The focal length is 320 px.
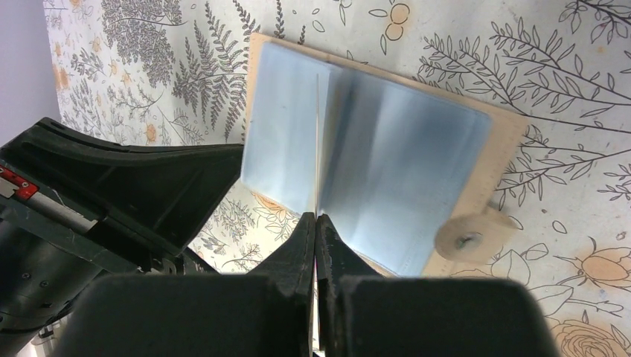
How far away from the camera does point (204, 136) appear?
0.881 feet

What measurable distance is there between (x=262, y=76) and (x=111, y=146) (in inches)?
3.91

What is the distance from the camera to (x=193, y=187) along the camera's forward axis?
0.676ft

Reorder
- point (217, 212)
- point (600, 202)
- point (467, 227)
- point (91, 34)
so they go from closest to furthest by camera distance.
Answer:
point (600, 202)
point (467, 227)
point (217, 212)
point (91, 34)

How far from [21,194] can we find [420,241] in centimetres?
18.9

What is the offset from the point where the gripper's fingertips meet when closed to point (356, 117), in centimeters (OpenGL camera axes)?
(2.0, 5.2, -1.9)

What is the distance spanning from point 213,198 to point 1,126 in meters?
0.51

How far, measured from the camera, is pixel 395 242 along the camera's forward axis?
17.1 centimetres

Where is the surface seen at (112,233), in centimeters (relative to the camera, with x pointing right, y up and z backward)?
(-11.3, -2.8, -17.5)

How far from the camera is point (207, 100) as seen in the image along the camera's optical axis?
256mm

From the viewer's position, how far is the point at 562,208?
0.13 m

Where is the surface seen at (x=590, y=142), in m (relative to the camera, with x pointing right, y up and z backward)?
(0.101, 0.015, -0.118)

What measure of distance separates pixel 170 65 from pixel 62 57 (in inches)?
11.17

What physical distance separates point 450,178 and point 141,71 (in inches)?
11.93

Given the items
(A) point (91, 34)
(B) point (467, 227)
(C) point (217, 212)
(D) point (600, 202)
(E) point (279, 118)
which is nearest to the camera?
(D) point (600, 202)

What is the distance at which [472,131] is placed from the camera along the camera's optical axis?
0.14 metres

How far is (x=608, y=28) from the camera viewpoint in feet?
0.36

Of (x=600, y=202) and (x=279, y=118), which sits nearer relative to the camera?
(x=600, y=202)

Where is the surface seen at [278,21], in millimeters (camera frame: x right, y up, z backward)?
(-24, 98, -195)

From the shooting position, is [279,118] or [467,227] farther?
[279,118]

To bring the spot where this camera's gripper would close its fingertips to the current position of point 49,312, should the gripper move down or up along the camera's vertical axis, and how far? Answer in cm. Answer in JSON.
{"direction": "down", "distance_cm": 5.4}

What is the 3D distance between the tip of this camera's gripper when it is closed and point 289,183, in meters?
0.05

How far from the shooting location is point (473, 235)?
0.15 m

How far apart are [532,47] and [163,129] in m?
0.30

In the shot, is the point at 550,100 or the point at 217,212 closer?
the point at 550,100

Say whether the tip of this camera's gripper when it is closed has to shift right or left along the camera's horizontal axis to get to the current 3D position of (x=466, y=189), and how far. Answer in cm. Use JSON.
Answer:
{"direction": "right", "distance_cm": 6.8}

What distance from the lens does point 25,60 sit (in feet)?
1.57
